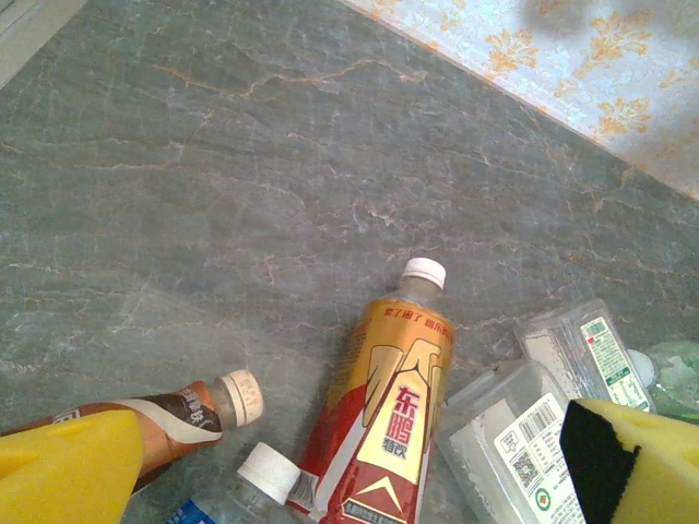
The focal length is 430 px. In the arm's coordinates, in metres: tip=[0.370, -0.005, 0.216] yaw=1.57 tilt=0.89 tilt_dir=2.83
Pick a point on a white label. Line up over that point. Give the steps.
White label: pixel (625, 388)
Spot straight below the gripper: (240, 431)
Offset right in the picture ≈ 0.259 m
Offset up in the picture ≈ 0.027 m
Picture right, in the arm's axes = (cos(yaw), sin(yaw)) = (cos(1.57), sin(1.57)) = (0.001, 1.000)
Picture up, in the arm's axes = (-sin(yaw), cos(yaw)) = (-1.000, 0.001)
Move = offset right × picture right + offset up × picture up = 0.259 × (0.001, 1.000) + 0.027 × (-1.000, 0.001) = (-0.027, 0.259) m
Target = tip + move = (0.370, -0.005) + (-0.027, 0.259) = (0.343, 0.254) m
Length of the move = √((-0.027)² + 0.259²) = 0.260 m
Already lined up (within 0.02 m)? 0.260 ≥ 0.02, so no
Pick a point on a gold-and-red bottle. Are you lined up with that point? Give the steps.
Gold-and-red bottle: pixel (369, 442)
Spot straight below the gripper: (240, 431)
Offset right in the picture ≈ 0.061 m
Offset up in the picture ≈ -0.006 m
Picture right, in the arm's axes = (cos(yaw), sin(yaw)) = (cos(1.57), sin(1.57)) = (0.001, 1.000)
Picture up, in the arm's axes = (-sin(yaw), cos(yaw)) = (-1.000, 0.001)
Move = offset right × picture right + offset up × picture up = 0.061 × (0.001, 1.000) + (-0.006) × (-1.000, 0.001) = (0.006, 0.061) m
Target = tip + move = (0.370, -0.005) + (0.006, 0.061) = (0.376, 0.056) m
Length of the move = √(0.006² + 0.061²) = 0.061 m
Lined up (within 0.02 m)? 0.061 ≥ 0.02, so no
